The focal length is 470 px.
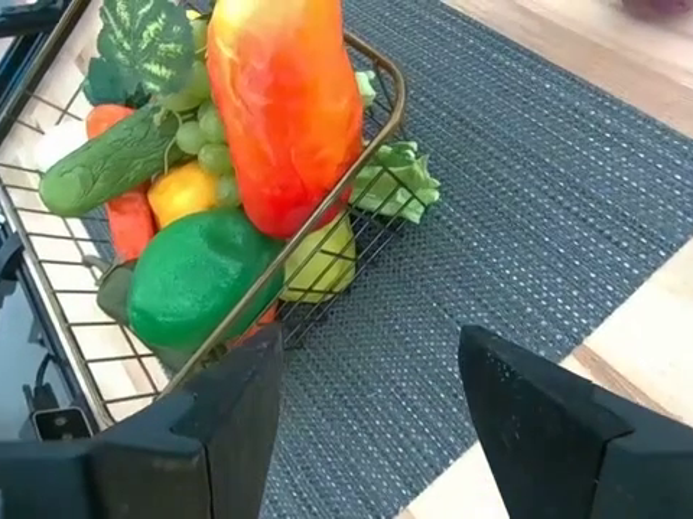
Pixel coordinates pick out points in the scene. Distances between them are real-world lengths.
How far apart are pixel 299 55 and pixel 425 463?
0.232m

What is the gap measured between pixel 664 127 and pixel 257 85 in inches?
8.69

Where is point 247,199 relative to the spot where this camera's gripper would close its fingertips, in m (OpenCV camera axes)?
(-0.051, -0.046, 0.102)

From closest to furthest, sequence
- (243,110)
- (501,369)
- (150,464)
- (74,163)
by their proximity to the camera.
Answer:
(150,464) < (501,369) < (243,110) < (74,163)

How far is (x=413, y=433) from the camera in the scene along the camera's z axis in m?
0.284

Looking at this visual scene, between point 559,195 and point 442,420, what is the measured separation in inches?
5.82

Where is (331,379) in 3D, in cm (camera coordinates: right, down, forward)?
(-1.0, 8.1, 31.6)

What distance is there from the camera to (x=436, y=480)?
27.3 centimetres

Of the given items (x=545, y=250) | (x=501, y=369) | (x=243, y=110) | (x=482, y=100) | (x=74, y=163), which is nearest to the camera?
(x=501, y=369)

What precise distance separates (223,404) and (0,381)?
233.7 cm

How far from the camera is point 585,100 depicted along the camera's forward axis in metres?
0.278

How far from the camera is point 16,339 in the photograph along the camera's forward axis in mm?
1531

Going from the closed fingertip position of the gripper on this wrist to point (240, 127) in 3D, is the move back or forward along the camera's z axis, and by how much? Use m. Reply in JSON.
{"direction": "forward", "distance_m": 0.076}

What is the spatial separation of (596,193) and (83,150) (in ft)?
0.934

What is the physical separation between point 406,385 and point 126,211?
0.201 m

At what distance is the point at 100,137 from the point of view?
9.96 inches

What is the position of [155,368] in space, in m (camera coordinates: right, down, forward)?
(-0.164, 0.094, 0.396)

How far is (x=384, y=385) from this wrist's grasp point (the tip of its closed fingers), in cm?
19.9

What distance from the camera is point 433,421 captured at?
28.0 centimetres

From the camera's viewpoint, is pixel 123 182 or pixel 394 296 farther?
pixel 394 296

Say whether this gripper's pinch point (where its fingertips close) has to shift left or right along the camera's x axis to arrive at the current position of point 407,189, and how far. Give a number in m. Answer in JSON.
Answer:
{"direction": "right", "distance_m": 0.026}

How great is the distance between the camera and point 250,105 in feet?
0.582

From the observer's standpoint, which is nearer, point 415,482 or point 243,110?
point 243,110

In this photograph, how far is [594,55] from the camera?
0.281 m

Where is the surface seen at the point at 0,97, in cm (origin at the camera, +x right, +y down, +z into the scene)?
(-45.6, -21.4, 59.8)

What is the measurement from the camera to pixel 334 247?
26.1cm
